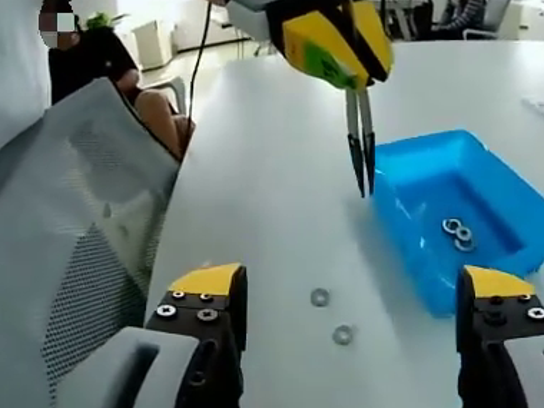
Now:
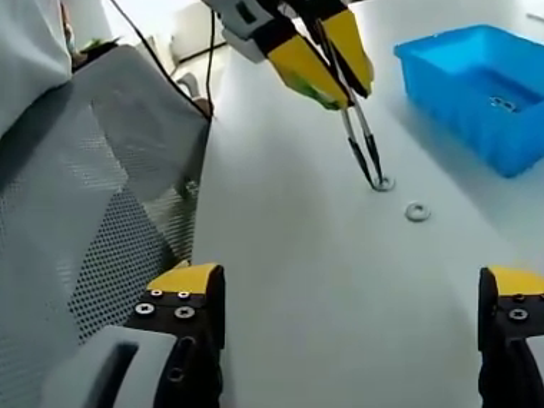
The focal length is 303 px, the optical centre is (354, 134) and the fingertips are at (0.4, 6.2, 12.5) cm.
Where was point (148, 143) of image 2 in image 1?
[114, 186]
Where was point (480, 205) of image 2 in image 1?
[402, 339]
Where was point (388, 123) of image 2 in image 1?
[340, 221]
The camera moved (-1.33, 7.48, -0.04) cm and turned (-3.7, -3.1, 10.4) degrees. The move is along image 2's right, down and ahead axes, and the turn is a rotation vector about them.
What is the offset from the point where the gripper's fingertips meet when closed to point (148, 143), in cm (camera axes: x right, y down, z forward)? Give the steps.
In image 1: (114, 186)
Lens distortion: too large to triangulate
Depth ~ 26.6 cm
Right of the camera ~ -21.7 cm
Down from the camera ~ 1.0 cm
From the fingertips = (right, down, depth) - fingertips = (-21.7, 1.0, 26.6) - (0.4, 6.2, 12.5) = (-22.1, -5.2, 14.1) cm
Would closing now pinch that exact spot? no
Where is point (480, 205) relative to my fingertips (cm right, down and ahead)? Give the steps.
In image 1: (402, 339)
Lens distortion: too large to triangulate
Depth ~ 17.5 cm
Right of the camera ~ 7.9 cm
Down from the camera ~ 4.4 cm
From the fingertips = (right, down, depth) - fingertips = (7.9, 4.4, 17.5) - (0.4, 6.2, 12.5) = (7.5, -1.8, 5.0) cm
Would closing now pinch that exact spot? no
